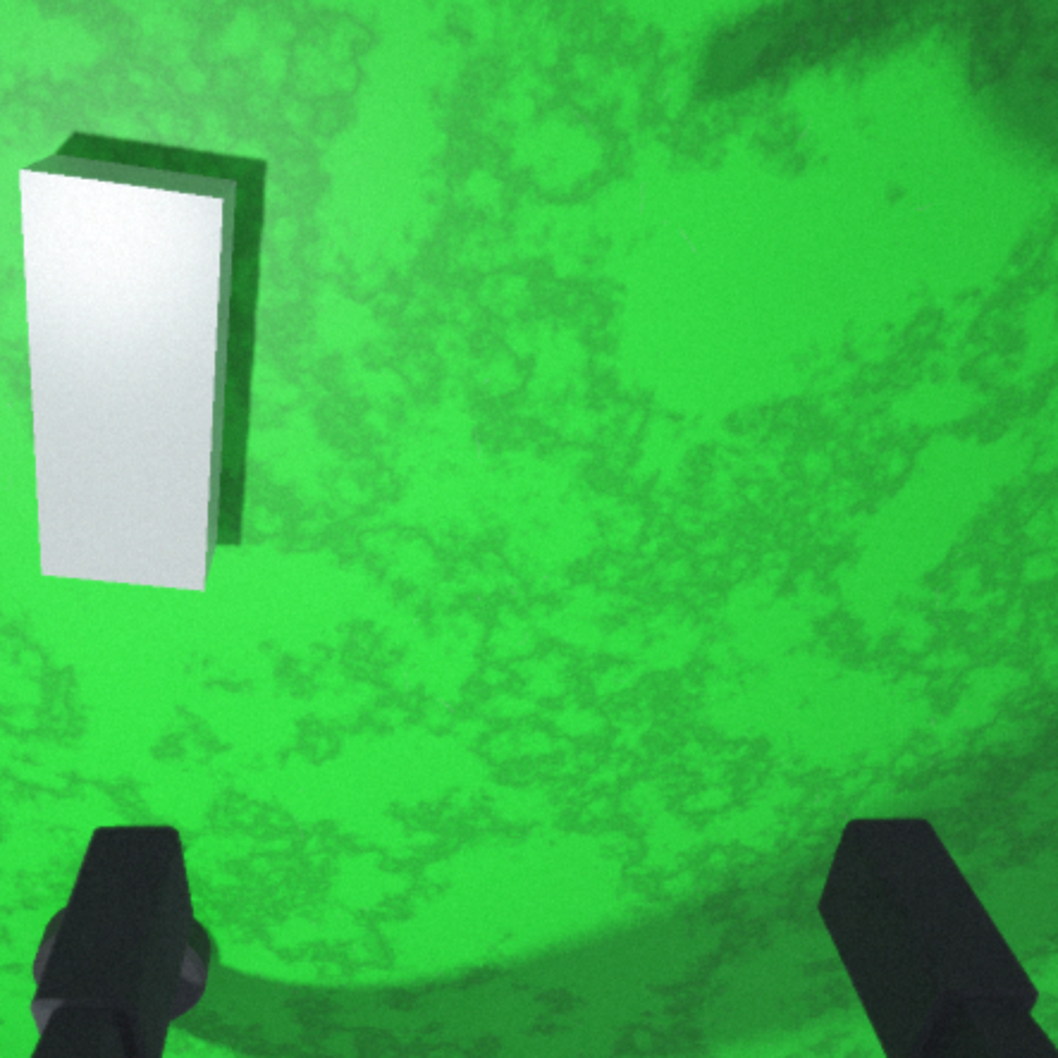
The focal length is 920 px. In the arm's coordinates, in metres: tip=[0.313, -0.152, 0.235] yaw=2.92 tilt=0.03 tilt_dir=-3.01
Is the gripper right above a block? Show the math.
Block: at (127, 366)
Going straight down, the gripper lands at: (406, 261)
Gap right in the image ~ -0.094 m
Gap up in the image ~ -0.025 m
Image right, in the arm's axes = (cos(yaw), sin(yaw)) = (cos(2.92), sin(2.92)) = (-0.976, 0.220)
Image up, in the arm's axes = (-sin(yaw), cos(yaw)) = (-0.220, -0.976)
Move = gap right * image right + gap up * image up = -0.094 * (-0.976, 0.220) + (-0.025) * (-0.220, -0.976) = (0.097, 0.004) m
Goal = tip + move = (0.313, -0.152) + (0.097, 0.004) = (0.410, -0.148) m
Length of the move = sqrt(0.097**2 + 0.004**2) = 0.097 m
Lined up (within 0.02 m)? 0.097 >= 0.02, so no
